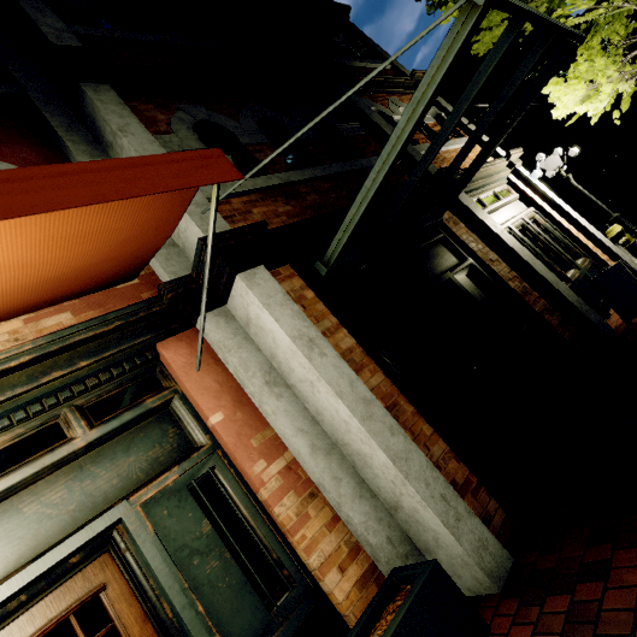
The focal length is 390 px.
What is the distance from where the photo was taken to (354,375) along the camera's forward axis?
3.26 meters

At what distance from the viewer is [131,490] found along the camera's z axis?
296 cm

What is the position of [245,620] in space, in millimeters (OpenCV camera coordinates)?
(-485, 2049, 2741)

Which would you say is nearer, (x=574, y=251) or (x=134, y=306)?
(x=134, y=306)

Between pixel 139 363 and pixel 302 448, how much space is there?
60.9 inches

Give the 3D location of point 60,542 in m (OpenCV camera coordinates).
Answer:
(-1.64, 1.43, 2.64)

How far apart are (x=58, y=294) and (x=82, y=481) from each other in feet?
4.51

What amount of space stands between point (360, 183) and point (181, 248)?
9.02ft

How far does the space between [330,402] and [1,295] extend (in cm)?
231

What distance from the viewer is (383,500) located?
10.5ft

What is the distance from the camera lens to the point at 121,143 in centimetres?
398

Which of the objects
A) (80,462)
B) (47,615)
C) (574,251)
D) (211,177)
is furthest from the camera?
(574,251)

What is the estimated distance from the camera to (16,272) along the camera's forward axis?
7.36ft

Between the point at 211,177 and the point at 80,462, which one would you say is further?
the point at 80,462

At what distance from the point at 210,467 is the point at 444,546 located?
190 cm

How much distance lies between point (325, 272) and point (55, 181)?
103 inches

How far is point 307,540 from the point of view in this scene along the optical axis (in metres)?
2.99

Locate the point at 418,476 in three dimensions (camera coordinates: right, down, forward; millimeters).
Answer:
(771, 1195, 2934)

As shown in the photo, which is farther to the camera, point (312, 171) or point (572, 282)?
point (572, 282)

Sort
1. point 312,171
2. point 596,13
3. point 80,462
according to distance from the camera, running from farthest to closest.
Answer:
point 596,13 > point 312,171 > point 80,462

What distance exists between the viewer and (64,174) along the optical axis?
1.58 metres

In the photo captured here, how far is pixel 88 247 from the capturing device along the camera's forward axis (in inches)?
93.6

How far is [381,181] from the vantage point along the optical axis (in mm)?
3124
